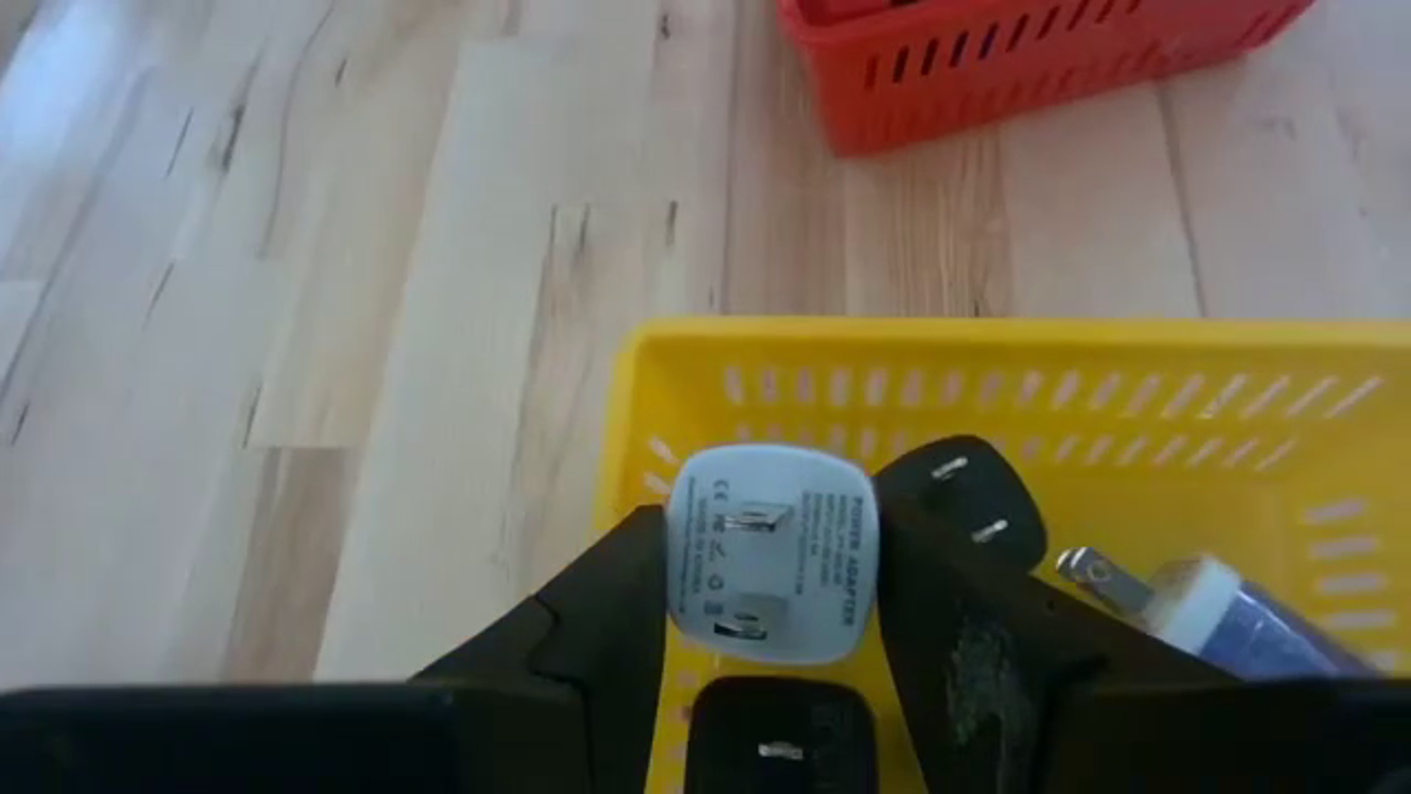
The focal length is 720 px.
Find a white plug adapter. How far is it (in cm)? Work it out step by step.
Position in the image: (772, 508)
Opposite edges: (772, 446), (772, 662)
Size in the image = 662 - 446 = 216 px
Physical size ~ 2.9 cm
Distance from the camera = focal length * physical size / size in the image = 720 * 2.9 / 216 = 9.7 cm
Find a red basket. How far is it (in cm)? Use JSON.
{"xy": [929, 67], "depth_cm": 17.0}
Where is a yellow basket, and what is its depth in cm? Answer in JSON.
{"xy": [1202, 437], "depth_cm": 14.1}
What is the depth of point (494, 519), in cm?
18.5
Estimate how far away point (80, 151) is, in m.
0.26
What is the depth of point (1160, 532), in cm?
15.8
